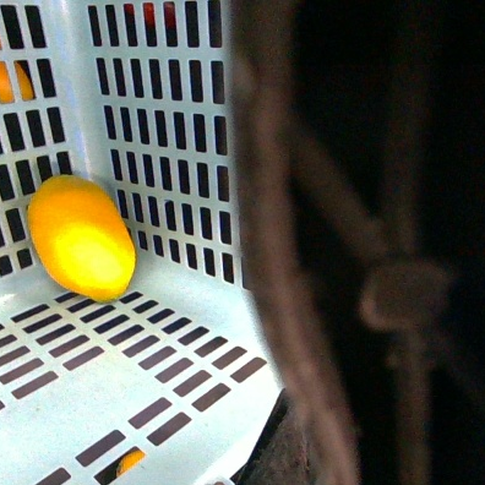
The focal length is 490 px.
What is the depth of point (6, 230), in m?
0.31
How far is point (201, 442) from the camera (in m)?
0.23
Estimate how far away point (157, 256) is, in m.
0.34
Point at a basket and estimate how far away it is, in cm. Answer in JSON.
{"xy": [17, 385], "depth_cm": 26.1}
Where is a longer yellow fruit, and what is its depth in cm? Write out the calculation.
Location: (83, 244)
Opposite edges: (50, 178), (111, 299)
Apparent span = sqrt((111 - 50)^2 + (299 - 178)^2) = 136 px
Real span: about 8.5 cm
Depth = focal length * real span / apparent span = 490 * 8.5 / 136 = 30.6 cm
